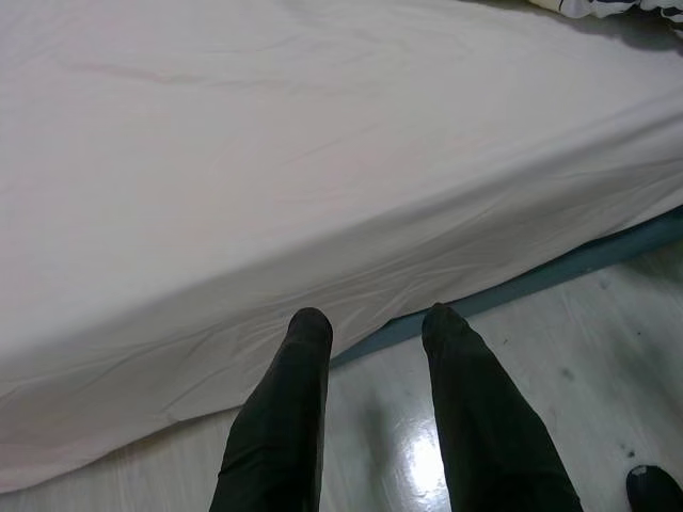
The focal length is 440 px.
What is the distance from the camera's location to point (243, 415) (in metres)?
0.070

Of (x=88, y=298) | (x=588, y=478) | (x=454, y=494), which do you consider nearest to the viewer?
(x=454, y=494)

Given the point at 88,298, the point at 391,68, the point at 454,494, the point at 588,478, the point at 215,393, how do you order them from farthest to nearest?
the point at 588,478 → the point at 215,393 → the point at 391,68 → the point at 88,298 → the point at 454,494

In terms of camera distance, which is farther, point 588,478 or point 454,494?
point 588,478

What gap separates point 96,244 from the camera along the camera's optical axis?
32.0 centimetres

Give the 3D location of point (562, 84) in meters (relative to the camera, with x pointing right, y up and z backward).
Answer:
(0.168, 0.135, -0.344)

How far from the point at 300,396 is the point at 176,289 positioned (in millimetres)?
270

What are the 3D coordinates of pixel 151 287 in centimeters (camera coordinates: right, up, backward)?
(-14.3, -2.3, -31.2)

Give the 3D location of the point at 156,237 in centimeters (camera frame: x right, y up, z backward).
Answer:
(-14.2, 1.4, -31.9)

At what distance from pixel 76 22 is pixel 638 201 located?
56.5 centimetres

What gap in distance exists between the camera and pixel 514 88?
1.135 feet

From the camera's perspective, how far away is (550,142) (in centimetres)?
33.2

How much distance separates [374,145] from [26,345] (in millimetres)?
289

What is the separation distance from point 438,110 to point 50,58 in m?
0.360

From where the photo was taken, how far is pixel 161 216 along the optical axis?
326mm

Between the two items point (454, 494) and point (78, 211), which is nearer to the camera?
point (454, 494)

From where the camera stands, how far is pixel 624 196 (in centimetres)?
39.5

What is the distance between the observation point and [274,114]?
0.353m

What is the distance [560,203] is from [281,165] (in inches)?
9.19

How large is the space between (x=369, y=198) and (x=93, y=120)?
247 millimetres

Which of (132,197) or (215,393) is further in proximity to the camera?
(215,393)

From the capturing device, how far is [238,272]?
0.319 m

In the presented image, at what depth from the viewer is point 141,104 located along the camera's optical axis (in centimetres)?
36.8
